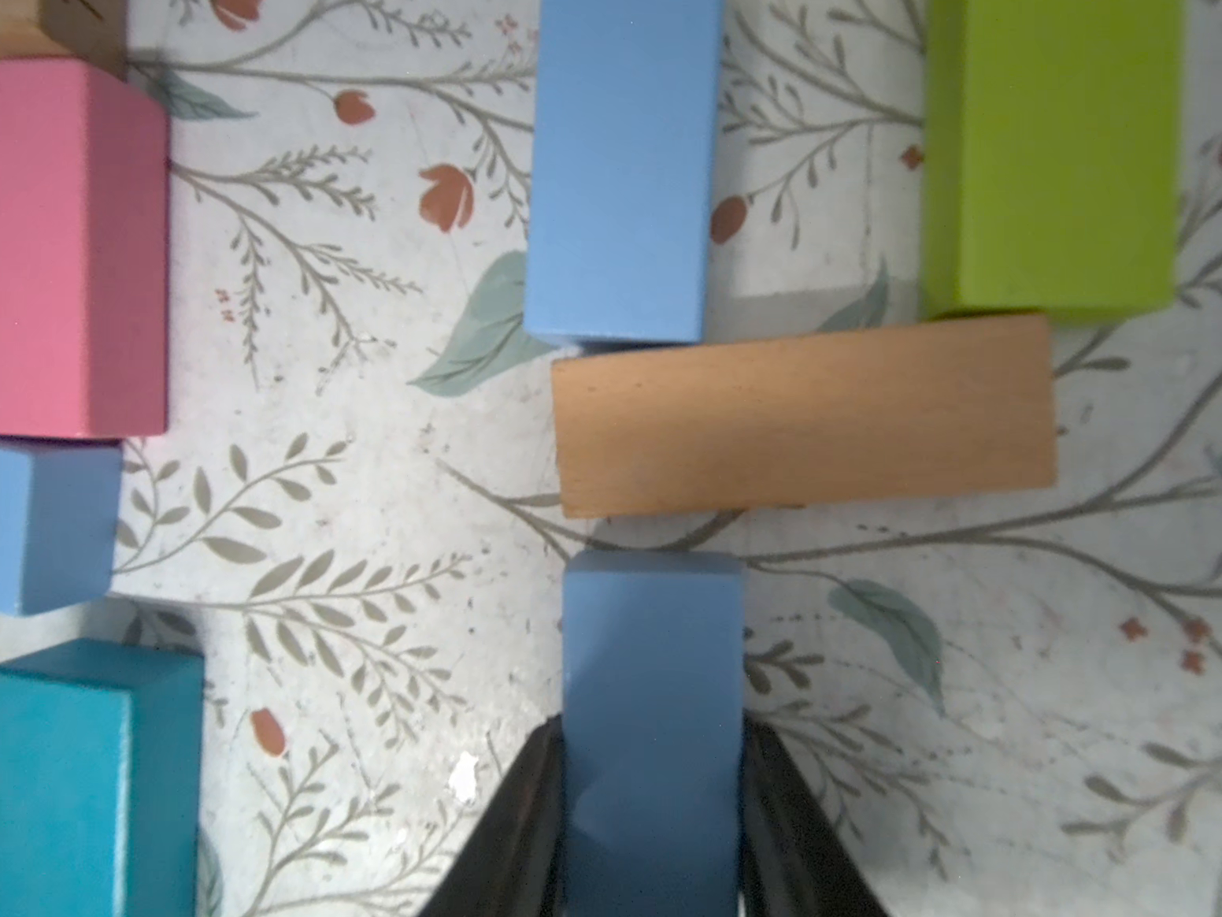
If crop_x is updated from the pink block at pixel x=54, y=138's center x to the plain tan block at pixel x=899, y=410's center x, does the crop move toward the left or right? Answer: Right.
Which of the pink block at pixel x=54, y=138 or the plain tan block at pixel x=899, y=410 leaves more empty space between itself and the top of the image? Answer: The plain tan block.
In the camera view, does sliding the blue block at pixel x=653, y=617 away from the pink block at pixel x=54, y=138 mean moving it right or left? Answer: Right.
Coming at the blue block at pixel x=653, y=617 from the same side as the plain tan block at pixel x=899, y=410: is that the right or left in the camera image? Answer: Right.
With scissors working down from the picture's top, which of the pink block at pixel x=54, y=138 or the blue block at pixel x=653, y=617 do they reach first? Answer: The pink block.
